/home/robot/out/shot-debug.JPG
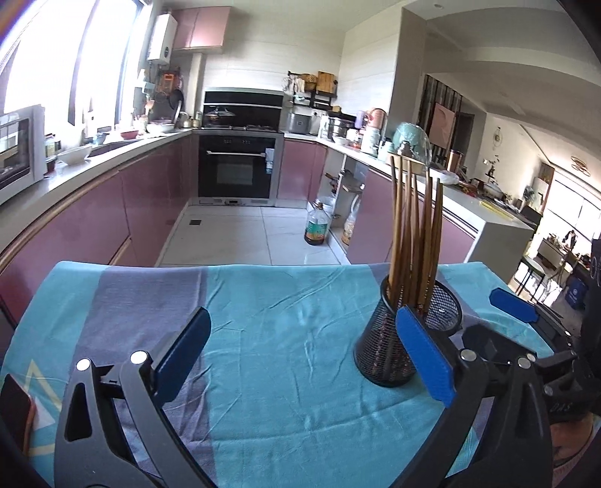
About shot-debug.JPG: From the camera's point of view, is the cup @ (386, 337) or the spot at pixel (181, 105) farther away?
The spot at pixel (181, 105)

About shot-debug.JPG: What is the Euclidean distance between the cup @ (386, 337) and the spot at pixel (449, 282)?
About 280 mm

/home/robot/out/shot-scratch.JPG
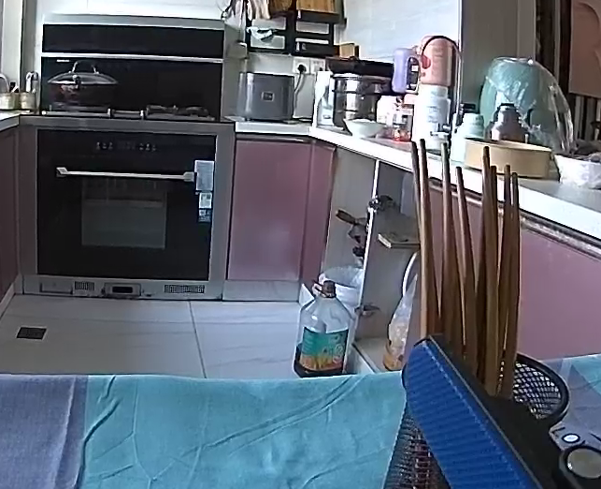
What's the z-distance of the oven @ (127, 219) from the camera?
About 2280 mm

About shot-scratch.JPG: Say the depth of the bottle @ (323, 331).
About 1833 mm

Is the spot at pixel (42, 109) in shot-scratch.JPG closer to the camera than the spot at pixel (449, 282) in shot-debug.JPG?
Nope

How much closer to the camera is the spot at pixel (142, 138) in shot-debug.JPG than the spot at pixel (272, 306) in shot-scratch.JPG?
1342 mm

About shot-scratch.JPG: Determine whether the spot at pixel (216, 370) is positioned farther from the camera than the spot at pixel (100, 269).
Nope

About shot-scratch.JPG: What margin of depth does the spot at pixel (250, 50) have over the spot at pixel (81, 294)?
About 428 mm

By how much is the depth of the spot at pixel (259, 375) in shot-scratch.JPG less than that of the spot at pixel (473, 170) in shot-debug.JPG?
1436 mm

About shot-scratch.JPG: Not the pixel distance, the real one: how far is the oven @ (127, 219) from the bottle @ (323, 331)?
About 978 mm

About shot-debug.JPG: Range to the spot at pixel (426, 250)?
About 206 mm

